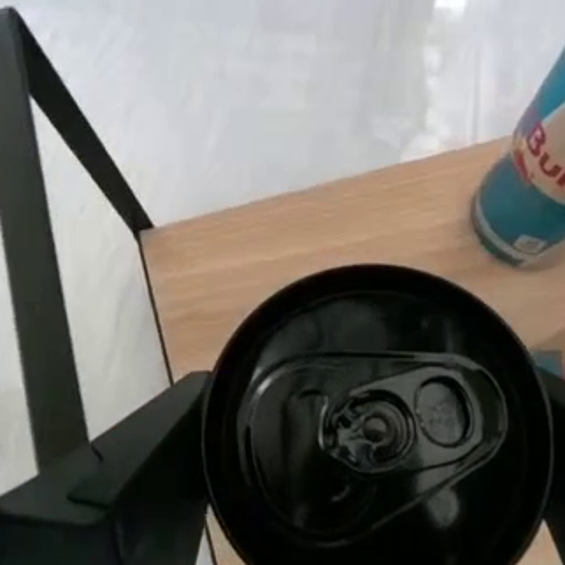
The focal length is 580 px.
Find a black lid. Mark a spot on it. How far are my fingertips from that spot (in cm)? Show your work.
Where the fingertips would meet: at (367, 408), depth ≈ 10.9 cm
Black lid: at (376, 418), depth ≈ 9.1 cm
Forward = object depth − fingertip depth = 9.1 − 10.9 = -1.8 cm
Right of the fingertips ≈ 0.0 cm
Down from the fingertips ≈ -0.1 cm
Total distance = √(forward² + right² + down²) = √((-1.8)² + 0.0² + (-0.1)²) = 1.8 cm
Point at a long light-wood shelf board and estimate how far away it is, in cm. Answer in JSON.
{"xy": [388, 214], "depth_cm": 27.2}
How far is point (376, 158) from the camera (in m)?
0.34
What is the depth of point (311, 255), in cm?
26.5
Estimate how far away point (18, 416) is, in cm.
29.0
